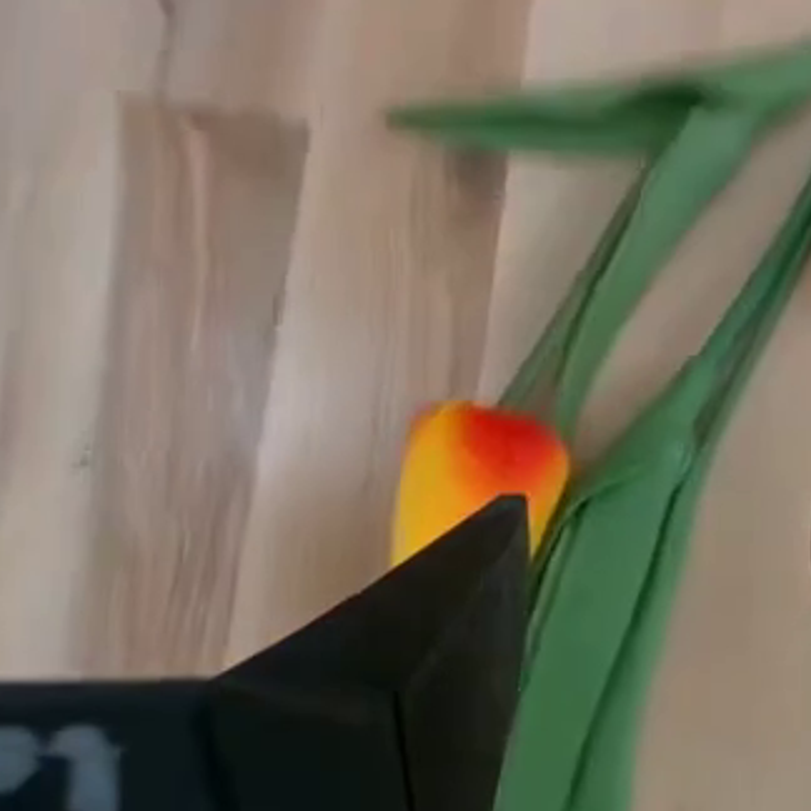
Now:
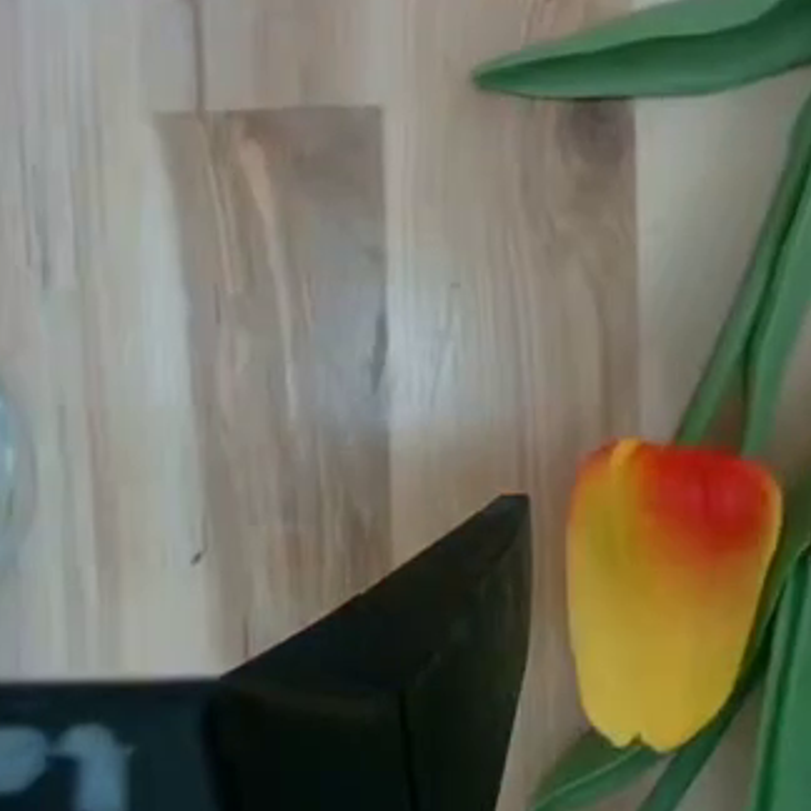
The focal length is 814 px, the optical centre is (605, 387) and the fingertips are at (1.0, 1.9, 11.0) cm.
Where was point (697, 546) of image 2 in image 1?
[497, 483]
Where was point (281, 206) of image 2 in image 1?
[214, 189]
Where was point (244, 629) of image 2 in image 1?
[115, 526]
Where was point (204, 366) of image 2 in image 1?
[122, 306]
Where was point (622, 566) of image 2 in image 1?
[436, 491]
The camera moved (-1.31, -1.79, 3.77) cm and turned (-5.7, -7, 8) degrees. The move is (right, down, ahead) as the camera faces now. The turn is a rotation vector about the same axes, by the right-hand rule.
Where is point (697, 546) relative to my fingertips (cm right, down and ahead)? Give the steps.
Same point in image 1: (497, 483)
Lens distortion: small
Without the rotation = (497, 483) rotated by (5.7, 7, -8) degrees = (606, 408)
Shift in y = 408 - 546 = -138 px
Pixels from centre = 408 - 387 = 21 px
Depth = (focal length * move down - pixels from centre * move ahead) / shift = (814 * (-1.79) - 21 * 3.77) / (-138) = (-1457.06 - 79.17) / (-138) = -1536.23 / (-138) = 11.1 cm
Right of the camera = (x - centre x) * depth / focal length = (697 - 605) * 11.1 / 814 = 1.3 cm
Down from the camera = (y - centre y) * depth / focal length = (546 - 387) * 11.1 / 814 = 2.2 cm
From the fingertips = (right, down, depth) - fingertips = (1.3, 2.2, 11.1) - (1.0, 1.9, 11.0) = (0.3, 0.3, 0.1) cm
Is that point where the fingertips would close? yes
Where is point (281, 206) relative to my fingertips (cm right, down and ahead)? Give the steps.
Same point in image 1: (214, 189)
Lens distortion: small
Without the rotation = (214, 189) rotated by (5.7, 7, -8) degrees = (294, 163)
Shift in y = 163 - 206 = -43 px
Pixels from centre = 163 - 387 = -224 px
Depth = (focal length * move down - pixels from centre * move ahead) / shift = (814 * (-1.79) - (-224) * 3.77) / (-43) = (-1457.06 - (-844.48)) / (-43) = -612.58 / (-43) = 14.2 cm
Right of the camera = (x - centre x) * depth / focal length = (281 - 605) * 14.2 / 814 = -5.7 cm
Down from the camera = (y - centre y) * depth / focal length = (206 - 387) * 14.2 / 814 = -3.2 cm
From the fingertips = (right, down, depth) - fingertips = (-5.7, -3.2, 14.2) - (1.0, 1.9, 11.0) = (-6.7, -5.1, 3.2) cm
Is that point where the fingertips would close? no
